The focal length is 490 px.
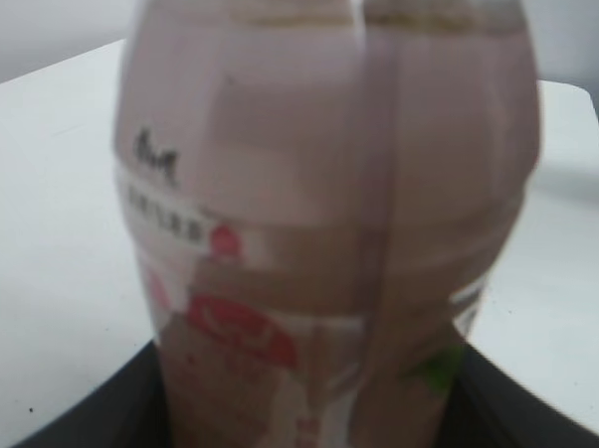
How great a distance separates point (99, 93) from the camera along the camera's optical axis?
1.272 feet

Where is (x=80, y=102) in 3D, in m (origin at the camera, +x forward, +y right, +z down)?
(0.372, -0.168, -0.093)

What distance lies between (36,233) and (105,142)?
0.097 metres

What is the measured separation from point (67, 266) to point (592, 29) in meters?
0.414

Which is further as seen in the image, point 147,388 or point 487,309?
point 487,309

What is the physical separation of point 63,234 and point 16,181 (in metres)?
0.061

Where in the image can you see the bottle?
(323,200)

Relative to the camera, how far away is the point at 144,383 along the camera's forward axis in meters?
0.081

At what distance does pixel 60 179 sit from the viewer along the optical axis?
29.4cm

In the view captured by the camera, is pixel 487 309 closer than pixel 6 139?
Yes

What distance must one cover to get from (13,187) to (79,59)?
20.2 centimetres

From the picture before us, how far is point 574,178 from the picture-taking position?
31.3 centimetres

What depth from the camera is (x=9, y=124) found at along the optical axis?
33.6cm

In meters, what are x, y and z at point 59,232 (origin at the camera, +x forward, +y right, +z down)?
(0.258, -0.126, 0.005)

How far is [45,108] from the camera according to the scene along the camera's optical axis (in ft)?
1.174

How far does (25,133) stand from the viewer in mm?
330

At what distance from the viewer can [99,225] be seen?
0.870 feet

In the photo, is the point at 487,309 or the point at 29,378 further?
the point at 487,309
